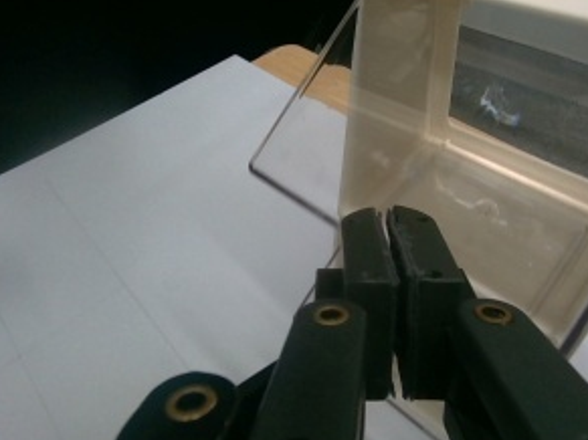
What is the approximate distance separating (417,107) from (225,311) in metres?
0.224

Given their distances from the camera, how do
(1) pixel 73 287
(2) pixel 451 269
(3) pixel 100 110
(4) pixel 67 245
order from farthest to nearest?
1. (3) pixel 100 110
2. (4) pixel 67 245
3. (1) pixel 73 287
4. (2) pixel 451 269

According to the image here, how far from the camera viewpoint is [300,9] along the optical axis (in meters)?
1.313

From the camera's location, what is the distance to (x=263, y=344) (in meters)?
0.344

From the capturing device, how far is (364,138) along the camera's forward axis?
0.745 feet

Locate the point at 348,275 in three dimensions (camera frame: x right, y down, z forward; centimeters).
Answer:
(1.0, 1.0, 8.2)

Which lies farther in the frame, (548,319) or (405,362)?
(548,319)

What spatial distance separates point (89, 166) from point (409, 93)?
407mm

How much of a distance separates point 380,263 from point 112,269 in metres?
0.383

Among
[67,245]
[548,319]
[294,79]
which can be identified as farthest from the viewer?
[294,79]

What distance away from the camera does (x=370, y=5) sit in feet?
0.603

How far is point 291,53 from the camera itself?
2.166ft

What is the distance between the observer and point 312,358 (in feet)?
0.203

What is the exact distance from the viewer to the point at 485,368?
5.8cm

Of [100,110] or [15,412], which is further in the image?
[100,110]

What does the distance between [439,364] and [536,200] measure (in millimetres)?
195

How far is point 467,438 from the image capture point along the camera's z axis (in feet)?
0.216

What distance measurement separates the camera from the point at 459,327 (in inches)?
2.67

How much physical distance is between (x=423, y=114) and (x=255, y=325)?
208 millimetres

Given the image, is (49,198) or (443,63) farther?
(49,198)

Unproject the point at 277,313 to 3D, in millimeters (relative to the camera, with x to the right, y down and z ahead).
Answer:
(-12, 76, 360)

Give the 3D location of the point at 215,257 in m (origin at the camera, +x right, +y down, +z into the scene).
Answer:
(-0.070, 0.034, 0.409)
